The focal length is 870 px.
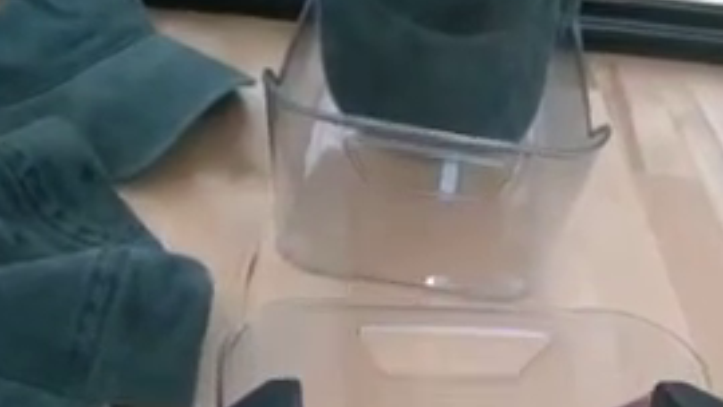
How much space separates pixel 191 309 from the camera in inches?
15.16

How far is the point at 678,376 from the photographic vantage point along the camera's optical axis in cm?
43.5

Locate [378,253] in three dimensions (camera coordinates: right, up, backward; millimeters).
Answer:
(9, -26, -456)

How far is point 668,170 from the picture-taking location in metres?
0.58

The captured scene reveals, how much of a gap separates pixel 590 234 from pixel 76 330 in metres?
0.30

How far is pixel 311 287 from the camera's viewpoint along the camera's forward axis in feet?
1.51

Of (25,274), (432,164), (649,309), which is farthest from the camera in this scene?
(649,309)

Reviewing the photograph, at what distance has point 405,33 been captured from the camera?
0.43 meters

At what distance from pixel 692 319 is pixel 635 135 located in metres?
0.18

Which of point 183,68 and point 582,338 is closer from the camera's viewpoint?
point 582,338

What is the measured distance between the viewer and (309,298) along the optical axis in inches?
17.84

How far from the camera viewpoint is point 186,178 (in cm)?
52.2

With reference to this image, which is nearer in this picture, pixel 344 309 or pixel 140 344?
pixel 140 344

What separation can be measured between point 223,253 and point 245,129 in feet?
0.39

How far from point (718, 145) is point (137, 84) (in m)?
0.39

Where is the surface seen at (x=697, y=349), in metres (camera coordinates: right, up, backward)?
(0.178, -0.077, -0.453)

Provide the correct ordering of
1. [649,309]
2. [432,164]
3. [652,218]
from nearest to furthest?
[432,164]
[649,309]
[652,218]

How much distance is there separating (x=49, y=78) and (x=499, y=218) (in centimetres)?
27.8

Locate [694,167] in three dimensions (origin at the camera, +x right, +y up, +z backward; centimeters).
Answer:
(22.4, 2.4, -58.9)

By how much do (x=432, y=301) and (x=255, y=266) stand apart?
96 mm

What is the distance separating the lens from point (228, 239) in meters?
0.48

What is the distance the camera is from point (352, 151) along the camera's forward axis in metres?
0.42

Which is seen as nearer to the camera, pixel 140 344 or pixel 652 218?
pixel 140 344
